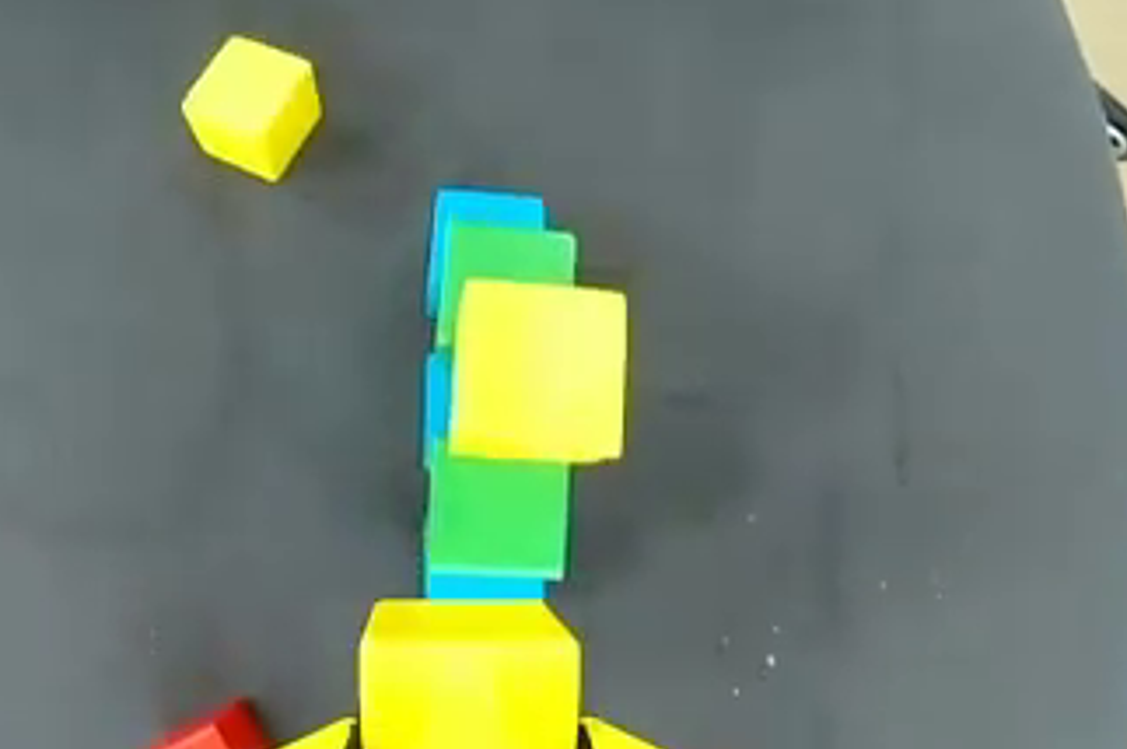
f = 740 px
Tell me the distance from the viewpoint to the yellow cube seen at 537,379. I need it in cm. 12.8 cm.
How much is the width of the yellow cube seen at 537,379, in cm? 3.0 cm.
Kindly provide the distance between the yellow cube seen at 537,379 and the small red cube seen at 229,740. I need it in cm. 13.0 cm.
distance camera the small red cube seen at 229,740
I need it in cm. 18.1 cm.
